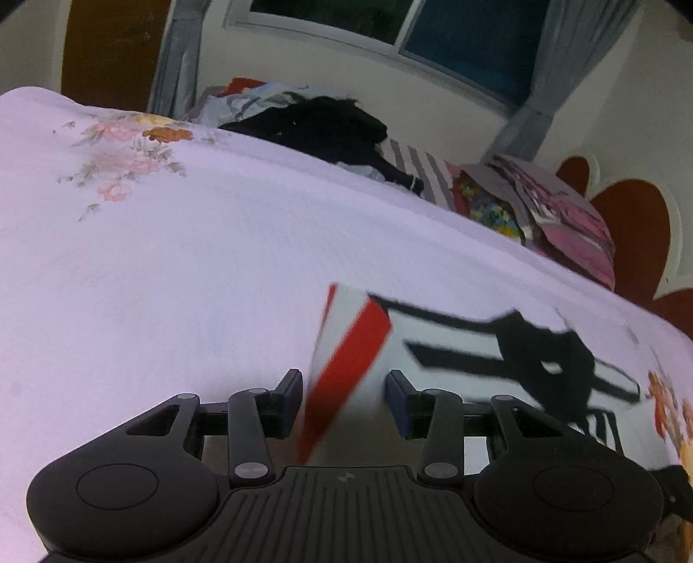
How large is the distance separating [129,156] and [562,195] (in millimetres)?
1134

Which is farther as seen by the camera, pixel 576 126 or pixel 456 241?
pixel 576 126

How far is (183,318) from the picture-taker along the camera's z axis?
17.4 cm

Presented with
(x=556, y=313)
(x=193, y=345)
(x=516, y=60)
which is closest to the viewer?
(x=193, y=345)

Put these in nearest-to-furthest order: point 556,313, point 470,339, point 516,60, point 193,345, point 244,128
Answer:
point 193,345 → point 470,339 → point 556,313 → point 244,128 → point 516,60

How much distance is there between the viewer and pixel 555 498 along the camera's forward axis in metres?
0.04

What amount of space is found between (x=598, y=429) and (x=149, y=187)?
459 mm

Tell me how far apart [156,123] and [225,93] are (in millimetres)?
952

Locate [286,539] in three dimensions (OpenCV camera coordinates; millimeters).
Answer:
(-10, 39, 42)

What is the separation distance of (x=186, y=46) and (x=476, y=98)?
1508 millimetres

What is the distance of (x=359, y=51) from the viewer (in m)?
1.25

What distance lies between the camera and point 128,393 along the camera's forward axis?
0.435 feet

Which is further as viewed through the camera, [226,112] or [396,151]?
[396,151]

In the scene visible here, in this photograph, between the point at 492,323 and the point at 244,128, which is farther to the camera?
the point at 244,128

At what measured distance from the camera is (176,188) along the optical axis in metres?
0.24

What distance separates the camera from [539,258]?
1.326 feet

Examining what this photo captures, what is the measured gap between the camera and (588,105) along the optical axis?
122.6cm

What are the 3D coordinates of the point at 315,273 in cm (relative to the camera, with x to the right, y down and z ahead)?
(-2.3, -2.0, 23.6)

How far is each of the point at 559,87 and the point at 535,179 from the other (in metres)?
0.89

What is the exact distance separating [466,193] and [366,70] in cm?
81.4

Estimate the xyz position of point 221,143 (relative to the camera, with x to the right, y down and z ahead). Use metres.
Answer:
(-0.140, -0.175, 0.314)

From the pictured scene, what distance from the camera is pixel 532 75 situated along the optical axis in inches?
49.11

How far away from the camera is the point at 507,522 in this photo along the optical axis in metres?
0.04
